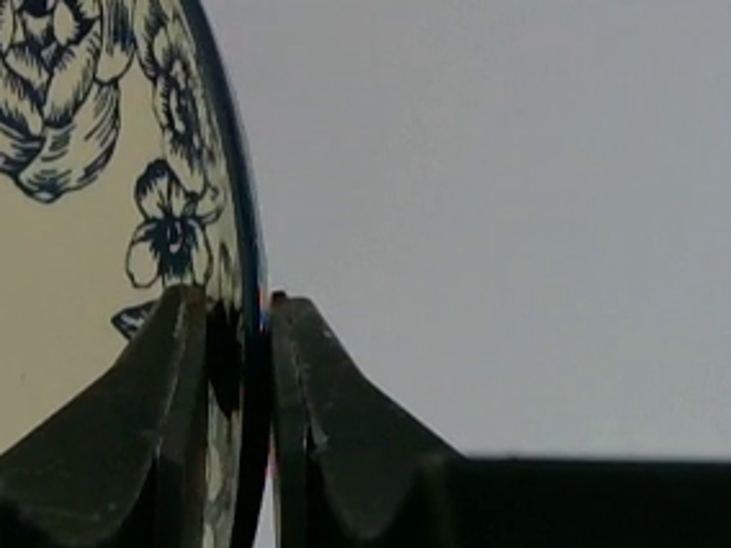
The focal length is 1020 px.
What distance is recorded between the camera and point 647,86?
53.7 cm

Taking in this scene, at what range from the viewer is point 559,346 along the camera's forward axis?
57.8cm

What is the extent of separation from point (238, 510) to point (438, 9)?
41.7 cm

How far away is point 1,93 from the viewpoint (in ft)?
0.648

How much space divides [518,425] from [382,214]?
0.146 m

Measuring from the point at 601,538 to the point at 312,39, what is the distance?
48.9cm

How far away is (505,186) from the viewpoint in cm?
54.7

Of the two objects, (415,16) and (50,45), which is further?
(415,16)

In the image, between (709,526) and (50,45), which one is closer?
(709,526)

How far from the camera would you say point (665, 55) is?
1.745ft

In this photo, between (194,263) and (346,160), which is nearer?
(194,263)

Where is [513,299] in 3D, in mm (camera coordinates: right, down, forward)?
(78, 13, 568)

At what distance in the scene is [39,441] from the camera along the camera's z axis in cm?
8.7

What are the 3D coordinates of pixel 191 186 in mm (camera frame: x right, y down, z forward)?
(-27, -14, 156)

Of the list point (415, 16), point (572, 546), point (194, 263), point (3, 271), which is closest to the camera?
point (572, 546)

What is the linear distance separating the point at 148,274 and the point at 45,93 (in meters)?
0.047

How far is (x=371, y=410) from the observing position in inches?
3.81

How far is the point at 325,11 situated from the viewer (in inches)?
19.75

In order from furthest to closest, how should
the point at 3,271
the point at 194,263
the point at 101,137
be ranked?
the point at 3,271
the point at 101,137
the point at 194,263

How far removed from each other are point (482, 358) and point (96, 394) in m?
0.489

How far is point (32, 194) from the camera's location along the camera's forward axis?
19.5cm

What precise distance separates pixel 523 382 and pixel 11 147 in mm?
425

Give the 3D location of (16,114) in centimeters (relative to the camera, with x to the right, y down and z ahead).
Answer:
(-7.0, -3.2, 19.5)
